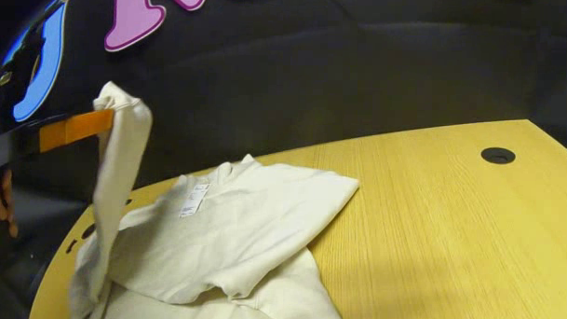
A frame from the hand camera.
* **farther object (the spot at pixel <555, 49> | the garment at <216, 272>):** spot at pixel <555, 49>
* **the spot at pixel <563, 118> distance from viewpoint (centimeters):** 40.4
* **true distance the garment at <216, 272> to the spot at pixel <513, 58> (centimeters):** 56.0
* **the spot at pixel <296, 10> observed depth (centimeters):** 38.7
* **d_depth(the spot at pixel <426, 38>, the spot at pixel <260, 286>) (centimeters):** 13.1
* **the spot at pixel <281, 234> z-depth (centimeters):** 30.1
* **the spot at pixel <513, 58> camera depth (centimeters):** 38.1
